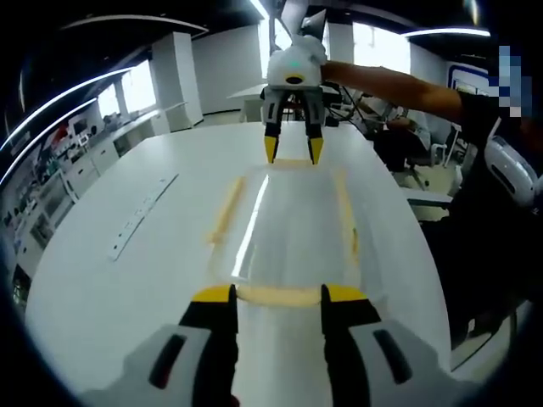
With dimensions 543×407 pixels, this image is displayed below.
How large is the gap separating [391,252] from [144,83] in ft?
19.597

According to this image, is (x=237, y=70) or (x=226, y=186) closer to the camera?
(x=226, y=186)

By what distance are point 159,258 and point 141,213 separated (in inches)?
6.33

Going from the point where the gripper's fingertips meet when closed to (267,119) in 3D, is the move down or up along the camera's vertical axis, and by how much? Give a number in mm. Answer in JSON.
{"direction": "up", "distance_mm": 183}

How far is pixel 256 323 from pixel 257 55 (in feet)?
16.607

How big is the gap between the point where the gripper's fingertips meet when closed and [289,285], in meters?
0.068

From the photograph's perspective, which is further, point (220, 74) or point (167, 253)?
point (220, 74)

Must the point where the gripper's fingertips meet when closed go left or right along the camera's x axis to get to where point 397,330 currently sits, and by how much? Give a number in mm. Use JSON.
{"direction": "right", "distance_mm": 51}

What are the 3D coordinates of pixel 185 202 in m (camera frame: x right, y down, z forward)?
(-0.189, -0.001, 0.343)

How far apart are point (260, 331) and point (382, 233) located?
8.98 inches

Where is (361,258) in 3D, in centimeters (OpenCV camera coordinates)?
(12.1, 7.8, 22.2)

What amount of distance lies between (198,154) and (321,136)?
0.407 metres

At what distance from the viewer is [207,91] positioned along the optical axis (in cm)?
394.9

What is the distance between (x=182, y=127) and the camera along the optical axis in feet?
11.515

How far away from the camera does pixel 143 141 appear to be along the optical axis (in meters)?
0.838

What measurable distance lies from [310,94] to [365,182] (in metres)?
0.218

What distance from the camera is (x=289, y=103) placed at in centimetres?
28.0

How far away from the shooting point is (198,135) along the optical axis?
0.687 m

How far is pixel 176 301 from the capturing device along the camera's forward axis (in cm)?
18.7

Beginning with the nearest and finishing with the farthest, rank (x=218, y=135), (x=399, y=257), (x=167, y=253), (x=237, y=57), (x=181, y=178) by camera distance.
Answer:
(x=399, y=257), (x=167, y=253), (x=181, y=178), (x=218, y=135), (x=237, y=57)

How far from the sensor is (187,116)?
3451mm

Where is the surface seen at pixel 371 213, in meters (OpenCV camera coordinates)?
(0.170, 0.019, 0.286)

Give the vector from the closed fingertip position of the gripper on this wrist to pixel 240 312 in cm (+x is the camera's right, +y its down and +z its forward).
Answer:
(-3.9, 7.9, 5.5)

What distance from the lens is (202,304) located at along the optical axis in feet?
0.251

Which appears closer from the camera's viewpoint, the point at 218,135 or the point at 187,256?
the point at 187,256

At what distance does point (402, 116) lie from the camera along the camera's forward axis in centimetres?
119.8

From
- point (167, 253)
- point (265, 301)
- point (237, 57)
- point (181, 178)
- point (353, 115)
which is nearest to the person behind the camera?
point (265, 301)
